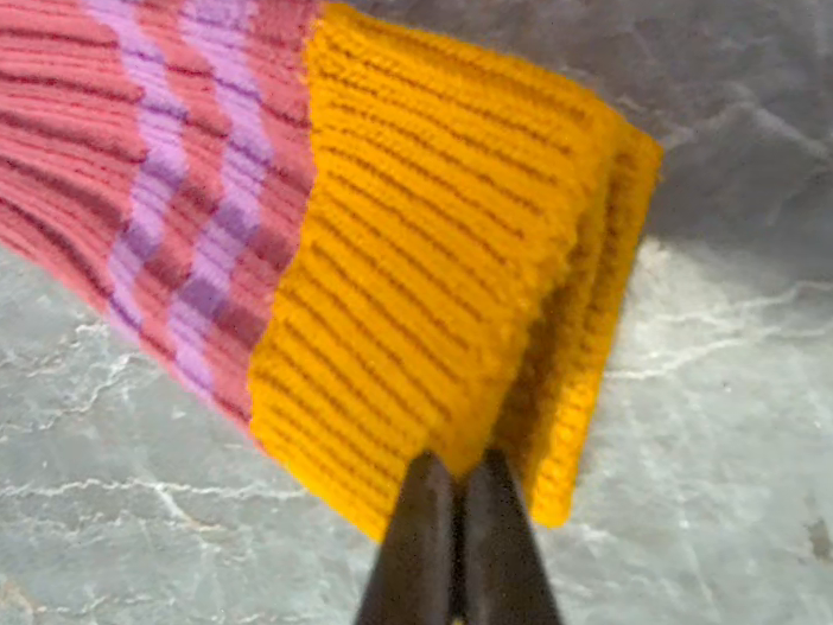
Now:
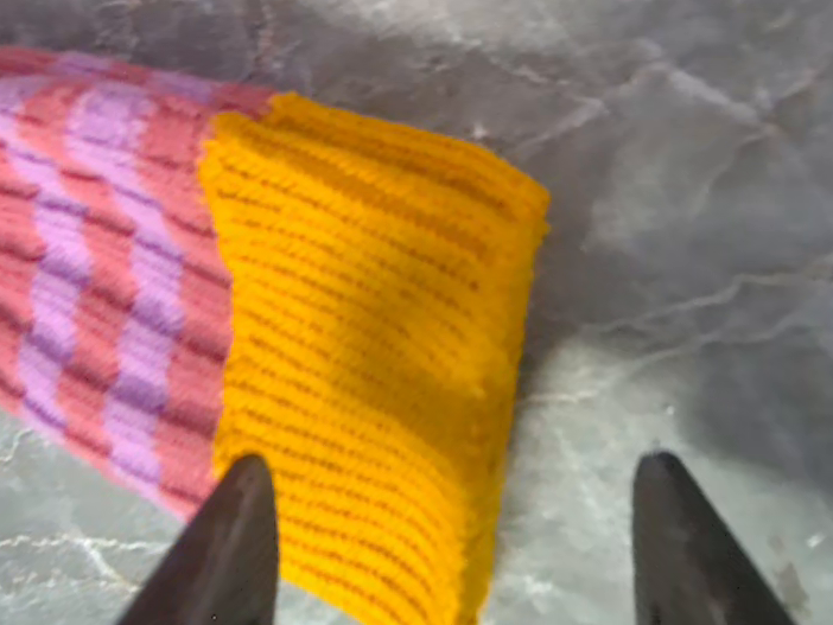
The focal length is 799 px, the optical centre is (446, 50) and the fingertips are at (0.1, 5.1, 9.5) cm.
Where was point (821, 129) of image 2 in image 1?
out of view
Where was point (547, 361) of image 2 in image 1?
[622, 343]
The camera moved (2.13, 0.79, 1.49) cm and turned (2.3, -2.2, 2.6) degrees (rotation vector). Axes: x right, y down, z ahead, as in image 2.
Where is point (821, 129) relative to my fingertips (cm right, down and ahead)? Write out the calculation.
Same point in image 1: out of view, so can't triangulate
Depth ≈ 8.8 cm
Right of the camera = (x − centre x) × depth / focal length = (821 − 446) × 8.8 / 799 = 4.1 cm
Down from the camera = (y − centre y) × depth / focal length = (129 − 50) × 8.8 / 799 = 0.9 cm
Offset = (right, down, depth) − fingertips = (4.1, 0.9, 8.8) − (0.1, 5.1, 9.5) = (4.0, -4.2, -0.7) cm
Is that point where the fingertips would close? no
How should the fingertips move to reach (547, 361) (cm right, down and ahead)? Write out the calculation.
Same point in image 1: (622, 343)
Lens distortion: small
With the camera's turn undone = (622, 343) rotated by (-2.3, 2.2, -2.6) degrees = (672, 374)
Parallax in x = 672 − 547 = 125 px
Pixels from centre = 672 − 446 = 226 px
Depth = (focal length × move right − pixels from centre × move ahead) / parallax = (799 × 2.13 − 226 × 1.49) / 125 = (1701.87 − 336.74) / 125 = 1365.13 / 125 = 10.9 cm
Right of the camera ≈ 1.4 cm
Down from the camera ≈ 4.0 cm
Offset = (right, down, depth) − fingertips = (1.4, 4.0, 10.9) − (0.1, 5.1, 9.5) = (1.3, -1.1, 1.4) cm
Is that point where the fingertips would close? no
